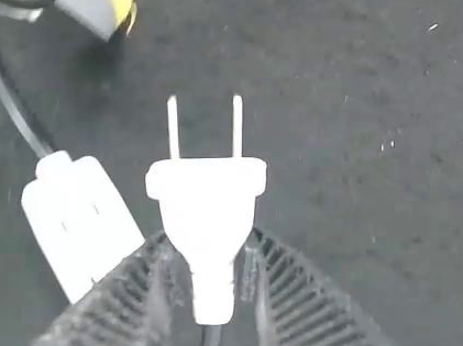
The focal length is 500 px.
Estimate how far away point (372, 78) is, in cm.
23.0
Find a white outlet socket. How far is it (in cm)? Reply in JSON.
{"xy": [78, 222], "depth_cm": 18.4}
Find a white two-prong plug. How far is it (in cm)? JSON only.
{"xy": [205, 205], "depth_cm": 10.6}
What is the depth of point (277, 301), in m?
0.099
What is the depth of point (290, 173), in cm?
21.3
